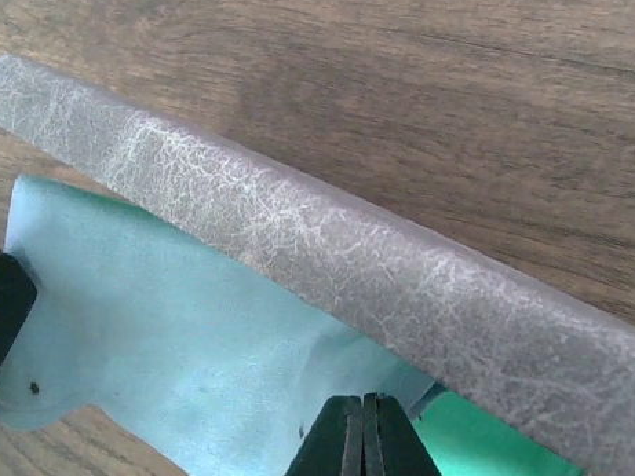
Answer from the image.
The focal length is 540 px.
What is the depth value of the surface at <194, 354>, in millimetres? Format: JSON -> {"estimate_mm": 139}
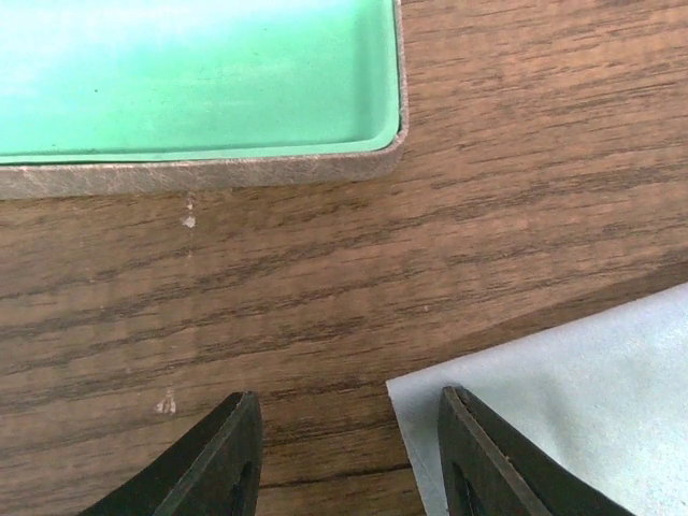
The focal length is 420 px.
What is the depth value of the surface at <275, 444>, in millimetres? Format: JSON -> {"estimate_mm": 101}
